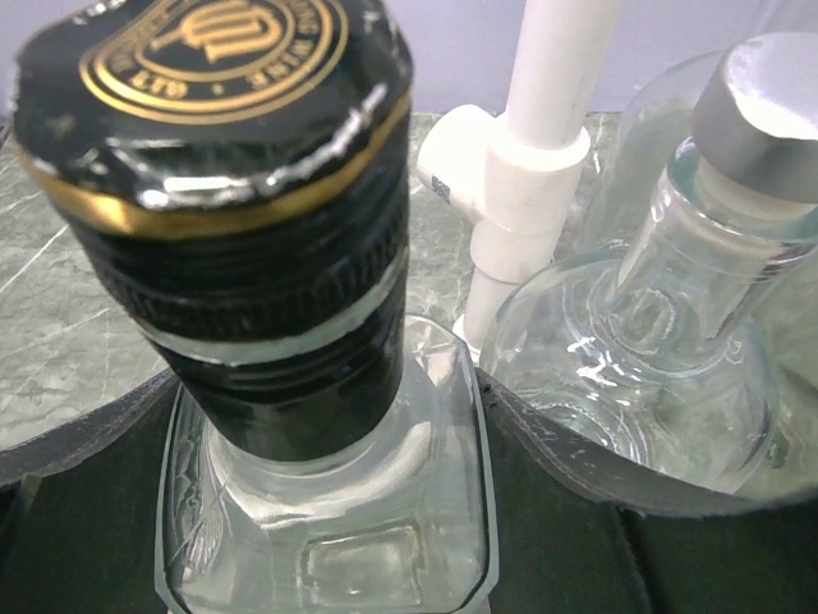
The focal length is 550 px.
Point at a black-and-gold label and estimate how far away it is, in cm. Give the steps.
Position in the image: (212, 60)
Endpoints: (81, 62), (338, 62)
Size in the image = 338 − 81 = 257 px
Physical size ≈ 2.6 cm
Distance from the camera = focal length × physical size / size in the image = 550 × 2.6 / 257 = 5.6 cm
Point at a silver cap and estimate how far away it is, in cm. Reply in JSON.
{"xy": [800, 105], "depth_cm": 8.8}
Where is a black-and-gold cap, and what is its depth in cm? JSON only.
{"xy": [208, 111], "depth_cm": 5.2}
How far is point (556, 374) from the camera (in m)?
0.164
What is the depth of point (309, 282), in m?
0.061
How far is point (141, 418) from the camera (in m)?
0.101
